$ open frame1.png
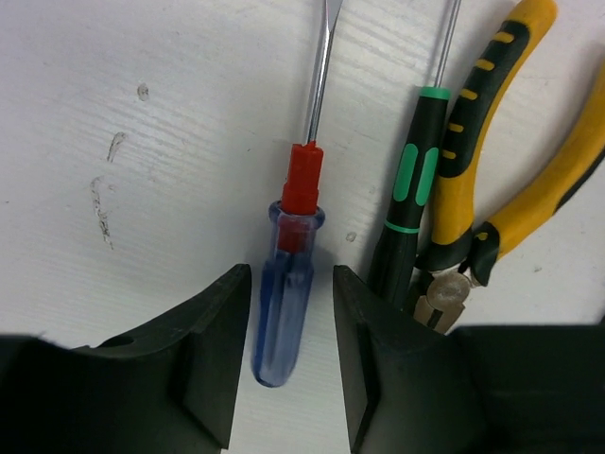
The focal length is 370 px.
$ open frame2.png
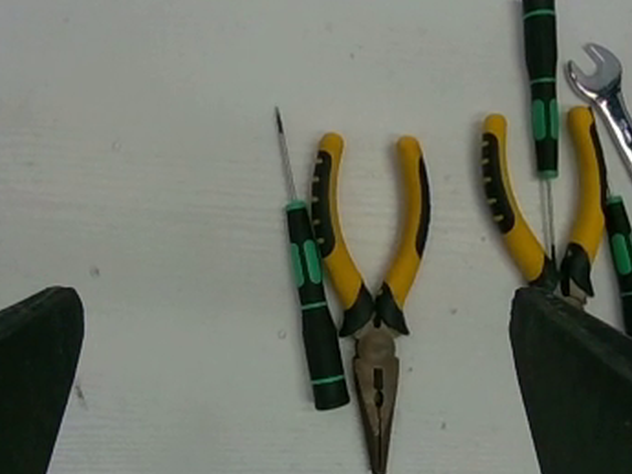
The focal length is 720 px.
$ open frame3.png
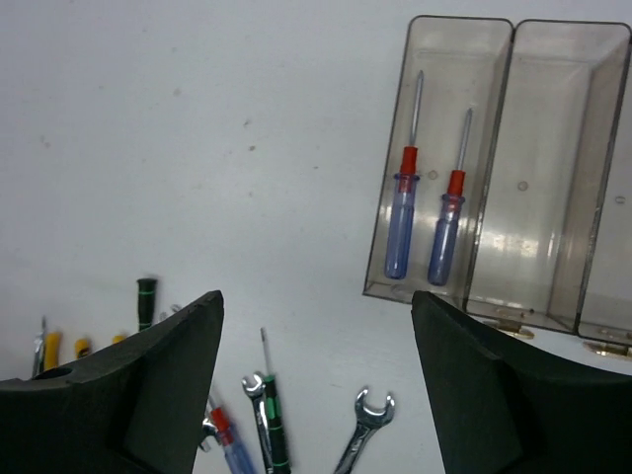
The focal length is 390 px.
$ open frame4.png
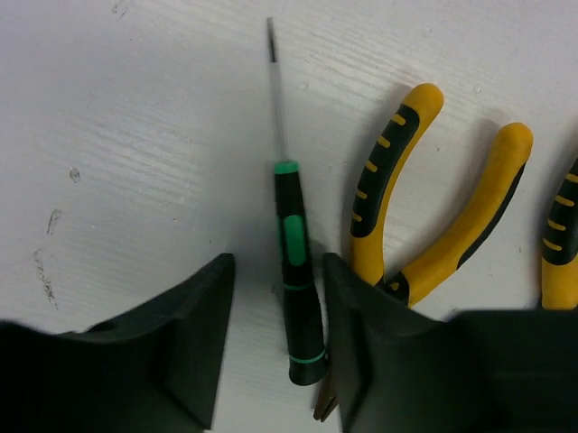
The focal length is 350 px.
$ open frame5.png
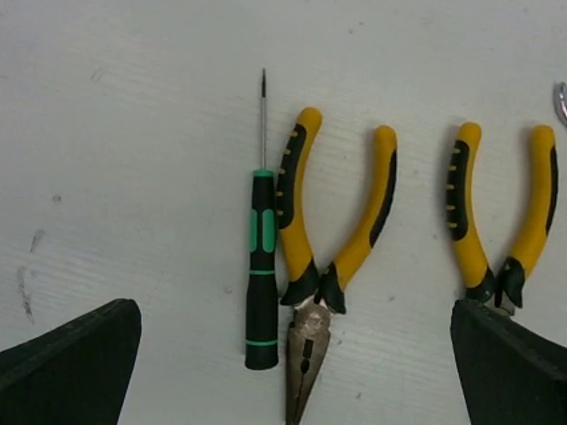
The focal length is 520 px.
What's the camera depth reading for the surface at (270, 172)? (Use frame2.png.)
It's 343 mm away.
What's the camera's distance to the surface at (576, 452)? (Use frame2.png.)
About 113 mm from the camera.
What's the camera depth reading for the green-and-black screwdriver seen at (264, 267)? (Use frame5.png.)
Around 247 mm.
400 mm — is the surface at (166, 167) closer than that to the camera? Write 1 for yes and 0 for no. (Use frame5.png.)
1
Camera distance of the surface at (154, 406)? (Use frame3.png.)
About 88 mm from the camera.
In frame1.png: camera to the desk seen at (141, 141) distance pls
128 mm from the camera.
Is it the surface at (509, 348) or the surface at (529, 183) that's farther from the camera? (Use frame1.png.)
The surface at (529, 183), I'd say.
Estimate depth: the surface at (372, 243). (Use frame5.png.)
Its depth is about 253 mm.
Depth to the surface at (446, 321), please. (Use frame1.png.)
Maybe 152 mm.
